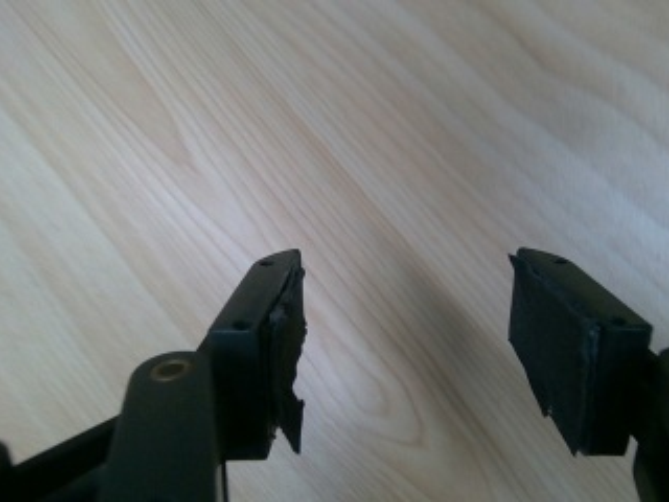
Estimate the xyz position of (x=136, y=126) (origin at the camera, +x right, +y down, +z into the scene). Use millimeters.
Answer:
(-67, -42, 161)

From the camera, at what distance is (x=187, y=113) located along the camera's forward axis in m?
0.16

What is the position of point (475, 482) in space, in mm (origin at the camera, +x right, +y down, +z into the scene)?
(42, 68, 131)

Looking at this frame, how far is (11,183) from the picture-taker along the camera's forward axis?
0.17m

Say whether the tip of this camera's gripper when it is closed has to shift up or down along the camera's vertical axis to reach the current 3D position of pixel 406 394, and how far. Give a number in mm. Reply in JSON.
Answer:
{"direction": "down", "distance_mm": 37}

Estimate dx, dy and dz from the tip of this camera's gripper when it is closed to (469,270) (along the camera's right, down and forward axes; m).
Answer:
(0.023, 0.000, 0.023)

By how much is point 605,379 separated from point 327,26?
0.13m

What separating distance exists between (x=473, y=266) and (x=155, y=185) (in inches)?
4.23

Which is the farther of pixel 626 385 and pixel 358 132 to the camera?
pixel 358 132

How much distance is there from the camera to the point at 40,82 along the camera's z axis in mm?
170

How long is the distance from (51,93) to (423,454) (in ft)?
0.58

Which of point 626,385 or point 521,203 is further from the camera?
point 521,203

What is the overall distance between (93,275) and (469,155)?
130 millimetres

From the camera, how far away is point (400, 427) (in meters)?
0.14

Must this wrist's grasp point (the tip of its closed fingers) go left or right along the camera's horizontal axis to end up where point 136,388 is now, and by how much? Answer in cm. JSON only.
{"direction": "left", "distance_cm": 4.5}

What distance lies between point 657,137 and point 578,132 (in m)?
0.02

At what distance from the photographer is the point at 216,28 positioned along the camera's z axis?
0.515 feet

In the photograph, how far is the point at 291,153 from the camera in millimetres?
149

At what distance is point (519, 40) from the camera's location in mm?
136

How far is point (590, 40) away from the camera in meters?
0.13

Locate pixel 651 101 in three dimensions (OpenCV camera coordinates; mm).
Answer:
(94, -44, 127)

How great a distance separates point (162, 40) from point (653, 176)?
0.17 metres

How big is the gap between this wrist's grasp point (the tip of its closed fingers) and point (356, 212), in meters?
0.04

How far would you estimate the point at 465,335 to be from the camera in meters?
0.13
